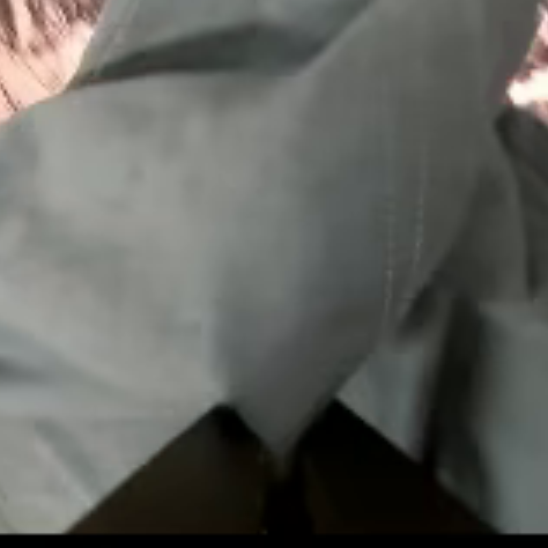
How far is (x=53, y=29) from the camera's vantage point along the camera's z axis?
0.990ft

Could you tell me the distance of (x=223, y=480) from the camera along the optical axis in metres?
0.109

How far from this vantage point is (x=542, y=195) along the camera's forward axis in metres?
0.207

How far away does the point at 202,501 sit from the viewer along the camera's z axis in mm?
102

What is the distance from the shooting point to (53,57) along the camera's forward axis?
0.308 metres

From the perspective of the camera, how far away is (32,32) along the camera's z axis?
0.310 metres

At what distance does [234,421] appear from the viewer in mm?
134
